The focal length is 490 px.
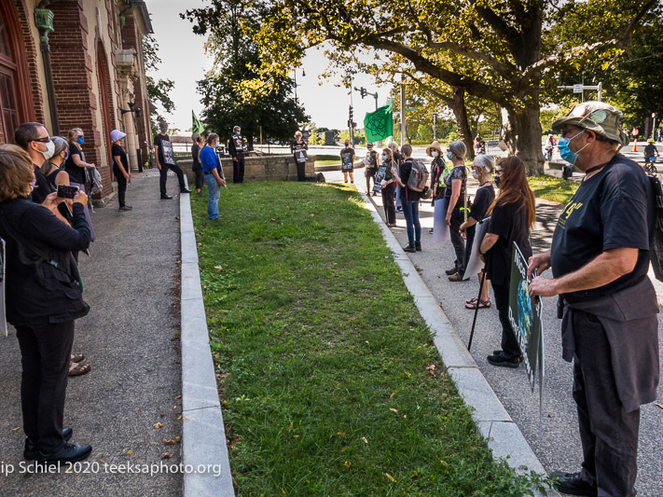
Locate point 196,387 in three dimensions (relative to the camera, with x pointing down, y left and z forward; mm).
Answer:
(1073, 1045, 3780)

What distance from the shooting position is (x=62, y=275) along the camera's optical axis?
116 inches

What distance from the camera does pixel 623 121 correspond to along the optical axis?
2.57 meters

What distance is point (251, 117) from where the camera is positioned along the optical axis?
35.7m

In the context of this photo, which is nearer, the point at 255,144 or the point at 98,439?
the point at 98,439

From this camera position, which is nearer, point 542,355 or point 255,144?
point 542,355

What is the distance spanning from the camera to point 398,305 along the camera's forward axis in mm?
5787

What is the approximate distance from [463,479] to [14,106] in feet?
32.9

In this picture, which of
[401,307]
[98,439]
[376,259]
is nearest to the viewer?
[98,439]

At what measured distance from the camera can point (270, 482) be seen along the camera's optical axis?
112 inches

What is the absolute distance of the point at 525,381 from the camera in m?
4.27

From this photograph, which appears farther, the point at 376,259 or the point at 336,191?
the point at 336,191

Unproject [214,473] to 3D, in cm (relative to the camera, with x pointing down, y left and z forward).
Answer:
(133, 69, 289)

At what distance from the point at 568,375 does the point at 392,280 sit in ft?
9.08

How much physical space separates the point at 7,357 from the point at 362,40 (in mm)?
12628

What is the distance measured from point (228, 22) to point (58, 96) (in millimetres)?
9417

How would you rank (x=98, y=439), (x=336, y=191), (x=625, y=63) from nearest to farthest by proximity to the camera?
1. (x=98, y=439)
2. (x=336, y=191)
3. (x=625, y=63)

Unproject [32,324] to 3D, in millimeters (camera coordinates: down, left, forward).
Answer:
(448, 1756, 2854)

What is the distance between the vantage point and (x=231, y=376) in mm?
4061

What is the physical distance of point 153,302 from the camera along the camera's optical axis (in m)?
5.79

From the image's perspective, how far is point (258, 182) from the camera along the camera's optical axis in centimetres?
1850

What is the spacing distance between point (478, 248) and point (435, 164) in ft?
14.3

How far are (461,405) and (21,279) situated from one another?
10.1ft
